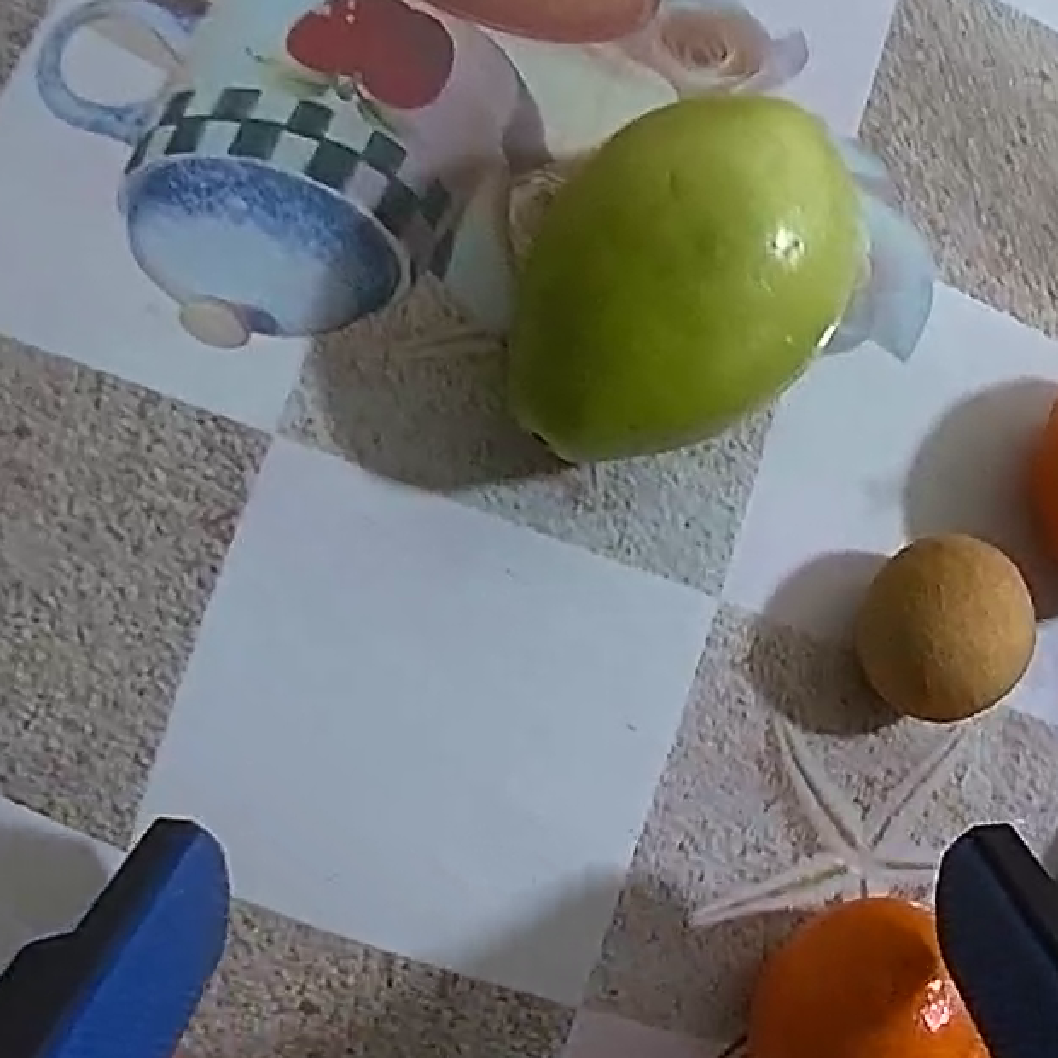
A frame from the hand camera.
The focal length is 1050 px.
Which side of the green apple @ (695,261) would I tap, left or right as seen in the image, to move it closer to the smaller orange @ (866,1055)?
Options: right | left
left
If a loop walks image rows from top to bottom, which of the green apple or the smaller orange @ (866,1055) does it hit first?
Options: the smaller orange | the green apple
the green apple
For someone looking through this camera's viewfinder, is the smaller orange @ (866,1055) on their right or left?
Options: right | left
right
To find the green apple in a copy of this photo rotated 180 degrees, should you look on the left or right?
Options: right | left
left
